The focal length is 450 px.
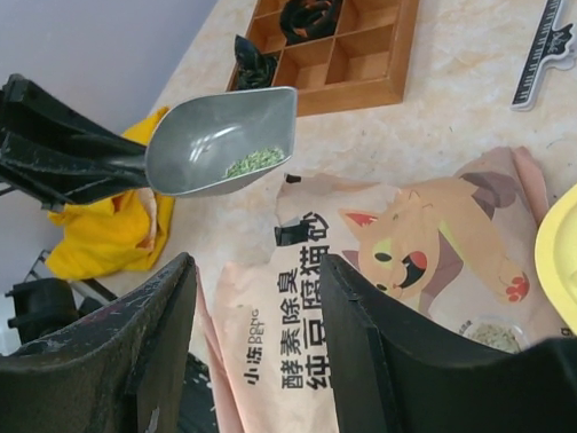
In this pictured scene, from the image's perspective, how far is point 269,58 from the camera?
636 millimetres

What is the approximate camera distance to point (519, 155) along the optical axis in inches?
17.17

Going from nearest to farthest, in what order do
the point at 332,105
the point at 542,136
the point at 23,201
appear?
the point at 542,136
the point at 332,105
the point at 23,201

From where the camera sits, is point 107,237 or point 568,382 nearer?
point 568,382

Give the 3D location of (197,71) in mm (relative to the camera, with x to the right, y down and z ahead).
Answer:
(-171, -271, 823)

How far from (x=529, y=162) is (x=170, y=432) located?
1.378 feet

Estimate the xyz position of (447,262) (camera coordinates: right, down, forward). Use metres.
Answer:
(0.128, 0.037, 0.369)

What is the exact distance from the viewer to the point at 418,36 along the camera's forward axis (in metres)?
0.58

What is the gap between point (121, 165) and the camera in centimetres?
37.3

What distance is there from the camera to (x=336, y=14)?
605 millimetres

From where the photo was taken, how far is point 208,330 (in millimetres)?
425

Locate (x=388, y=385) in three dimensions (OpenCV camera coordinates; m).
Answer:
(0.016, 0.026, 0.071)

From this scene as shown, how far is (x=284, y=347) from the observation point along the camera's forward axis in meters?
0.39

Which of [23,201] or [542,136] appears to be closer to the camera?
[542,136]

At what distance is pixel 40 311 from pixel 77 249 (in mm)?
204

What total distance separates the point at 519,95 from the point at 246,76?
1.149 feet

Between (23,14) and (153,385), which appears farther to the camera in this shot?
(23,14)

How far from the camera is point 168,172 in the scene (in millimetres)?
355

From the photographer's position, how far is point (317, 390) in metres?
0.37

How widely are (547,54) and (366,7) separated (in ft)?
0.86

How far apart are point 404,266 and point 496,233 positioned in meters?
0.08

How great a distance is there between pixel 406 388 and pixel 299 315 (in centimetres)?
33.5

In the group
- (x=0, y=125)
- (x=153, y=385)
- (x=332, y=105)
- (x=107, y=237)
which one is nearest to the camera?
(x=153, y=385)
